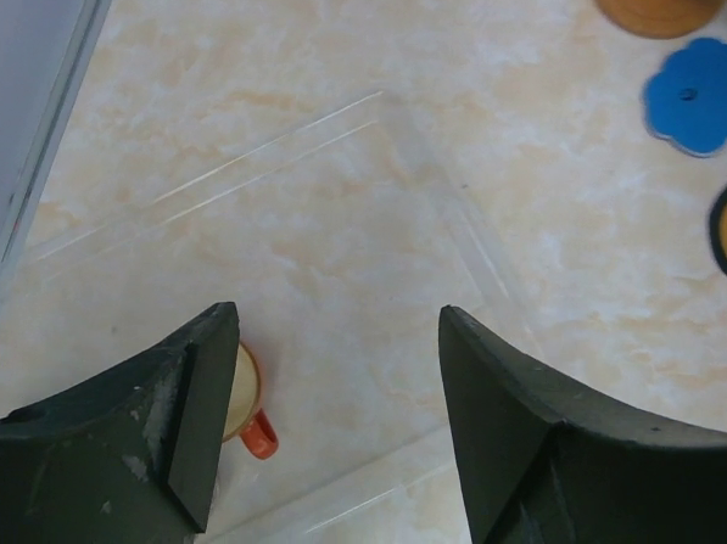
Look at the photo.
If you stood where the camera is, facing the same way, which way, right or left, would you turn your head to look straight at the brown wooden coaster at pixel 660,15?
Right.
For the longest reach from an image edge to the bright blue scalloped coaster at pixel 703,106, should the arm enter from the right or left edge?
Left.
